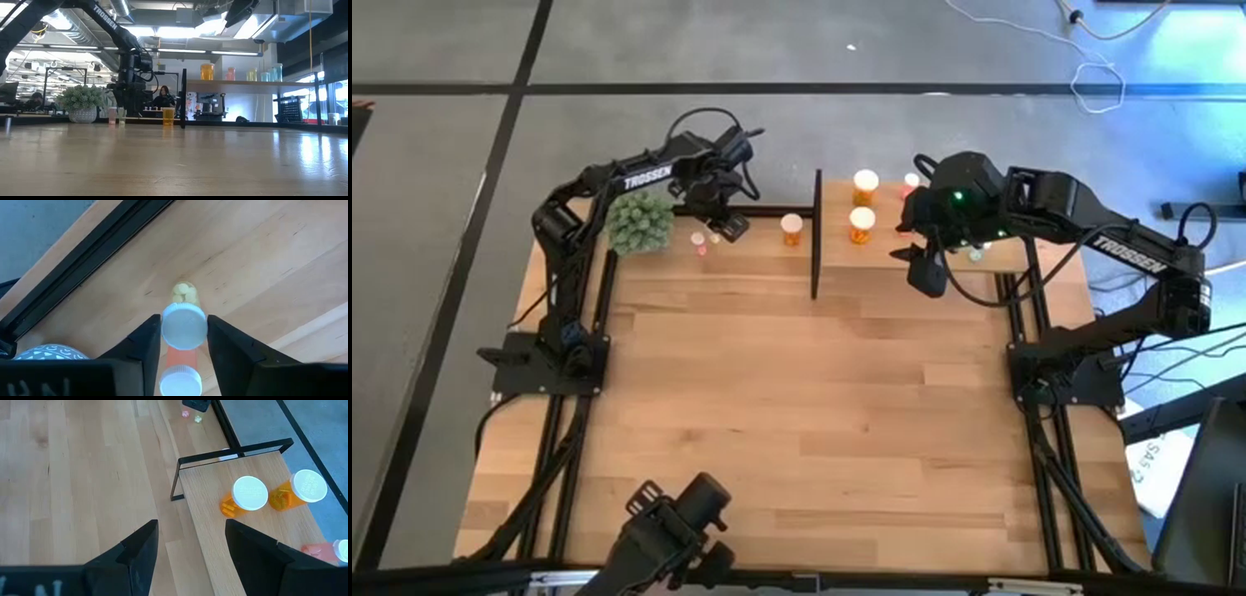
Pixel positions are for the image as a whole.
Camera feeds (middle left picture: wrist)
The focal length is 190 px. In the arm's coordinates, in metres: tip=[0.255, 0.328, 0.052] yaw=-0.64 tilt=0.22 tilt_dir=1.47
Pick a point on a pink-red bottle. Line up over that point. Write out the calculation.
Pink-red bottle: at (177, 381)
Where the gripper would land: (185, 325)
Error right in the picture ~ -0.004 m
Error up in the picture ~ -0.034 m
Picture right, in the arm's axes = (cos(yaw), sin(yaw)) = (cos(-0.64), sin(-0.64)) = (0.802, -0.597)
Picture up, in the arm's axes = (-sin(yaw), cos(yaw)) = (0.597, 0.802)
Move = error right * picture right + error up * picture up = -0.004 * (0.802, -0.597) + (-0.034) * (0.597, 0.802) = (-0.024, -0.025) m
Target = tip + move = (0.255, 0.328) + (-0.024, -0.025) = (0.231, 0.303) m
Length of the move = sqrt((-0.024)**2 + (-0.025)**2) = 0.035 m
Lined up before moving (within 0.02 m)? 0.035 >= 0.02, so no
